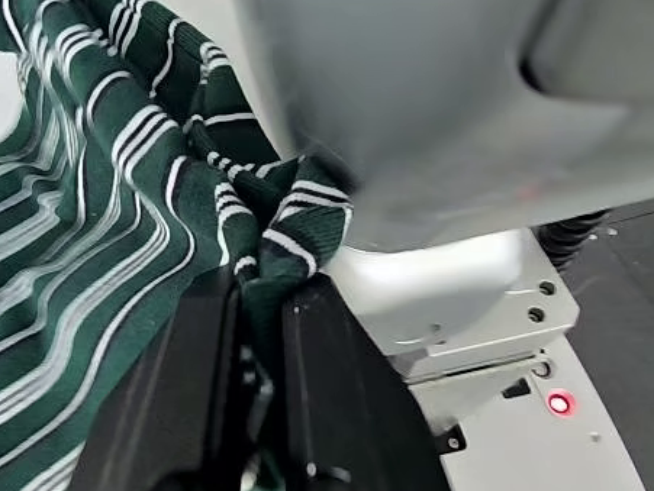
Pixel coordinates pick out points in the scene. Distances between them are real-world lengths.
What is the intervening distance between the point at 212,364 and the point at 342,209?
0.04 m

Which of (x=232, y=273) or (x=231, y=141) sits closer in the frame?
(x=232, y=273)

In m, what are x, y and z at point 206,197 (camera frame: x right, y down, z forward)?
(-0.027, -0.011, 0.097)

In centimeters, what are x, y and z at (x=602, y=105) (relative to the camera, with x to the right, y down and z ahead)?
(4.8, -2.4, 8.3)

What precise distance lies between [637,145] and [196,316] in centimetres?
9.0

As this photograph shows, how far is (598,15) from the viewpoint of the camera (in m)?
0.07

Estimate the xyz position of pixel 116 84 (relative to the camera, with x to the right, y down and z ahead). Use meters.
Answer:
(-0.063, -0.048, 0.126)

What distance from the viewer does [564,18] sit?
0.238ft

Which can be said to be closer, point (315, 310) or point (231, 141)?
point (315, 310)

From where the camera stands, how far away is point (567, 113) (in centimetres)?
8.5

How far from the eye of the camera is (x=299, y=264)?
0.07 meters

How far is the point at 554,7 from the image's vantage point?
0.235 feet

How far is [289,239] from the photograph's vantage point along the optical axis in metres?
0.08

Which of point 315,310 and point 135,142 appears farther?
point 135,142

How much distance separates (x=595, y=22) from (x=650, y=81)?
0.02m

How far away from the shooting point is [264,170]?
9.5cm

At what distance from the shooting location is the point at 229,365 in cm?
6.0

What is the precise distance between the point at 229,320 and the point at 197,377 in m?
0.01

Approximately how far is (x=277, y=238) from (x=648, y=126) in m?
0.07

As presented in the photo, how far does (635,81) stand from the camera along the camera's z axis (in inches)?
3.13

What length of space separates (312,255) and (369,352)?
2.0 centimetres
